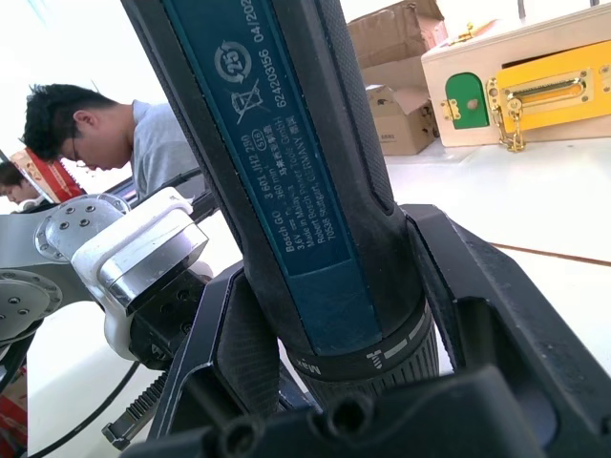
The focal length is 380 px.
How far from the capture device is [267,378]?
71 millimetres

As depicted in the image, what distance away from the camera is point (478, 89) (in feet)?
1.28

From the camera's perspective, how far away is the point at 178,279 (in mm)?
158

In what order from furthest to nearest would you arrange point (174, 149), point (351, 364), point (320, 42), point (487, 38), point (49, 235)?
point (174, 149) → point (487, 38) → point (49, 235) → point (351, 364) → point (320, 42)

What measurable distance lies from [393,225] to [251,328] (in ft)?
0.11

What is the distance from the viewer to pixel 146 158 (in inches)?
35.29

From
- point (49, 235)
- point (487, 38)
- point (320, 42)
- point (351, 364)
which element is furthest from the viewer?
point (487, 38)

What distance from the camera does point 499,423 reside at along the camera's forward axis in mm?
41

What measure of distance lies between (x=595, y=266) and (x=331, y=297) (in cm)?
25.4

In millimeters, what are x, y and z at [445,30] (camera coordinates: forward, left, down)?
(525, -196, -280)

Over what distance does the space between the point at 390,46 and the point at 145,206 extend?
0.51 m

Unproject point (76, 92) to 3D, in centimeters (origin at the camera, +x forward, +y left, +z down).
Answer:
(89.4, 55.4, -32.8)

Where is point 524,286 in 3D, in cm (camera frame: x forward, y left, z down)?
(5.9, -3.4, 0.9)

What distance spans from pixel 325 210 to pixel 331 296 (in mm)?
17

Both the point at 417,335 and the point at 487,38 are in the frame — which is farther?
the point at 487,38

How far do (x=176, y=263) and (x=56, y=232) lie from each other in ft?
0.40

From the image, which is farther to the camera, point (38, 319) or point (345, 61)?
point (38, 319)

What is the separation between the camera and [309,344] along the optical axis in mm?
77

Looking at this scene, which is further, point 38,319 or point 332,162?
point 38,319

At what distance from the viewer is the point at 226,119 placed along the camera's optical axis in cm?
5.9

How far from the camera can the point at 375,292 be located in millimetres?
72

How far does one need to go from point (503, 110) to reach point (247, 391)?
0.40 metres

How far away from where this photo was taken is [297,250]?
67 mm
